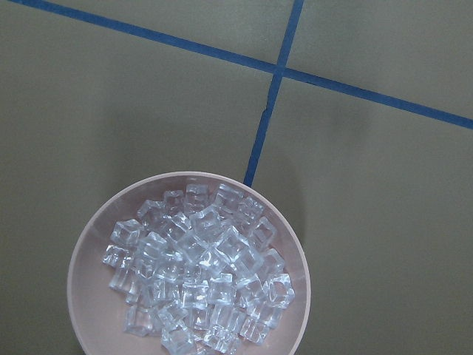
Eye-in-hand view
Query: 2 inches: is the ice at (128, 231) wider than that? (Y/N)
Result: N.
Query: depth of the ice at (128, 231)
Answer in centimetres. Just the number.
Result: 32.8
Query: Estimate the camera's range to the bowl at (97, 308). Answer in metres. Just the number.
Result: 0.317
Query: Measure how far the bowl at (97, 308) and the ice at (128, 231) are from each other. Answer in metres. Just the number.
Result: 0.076
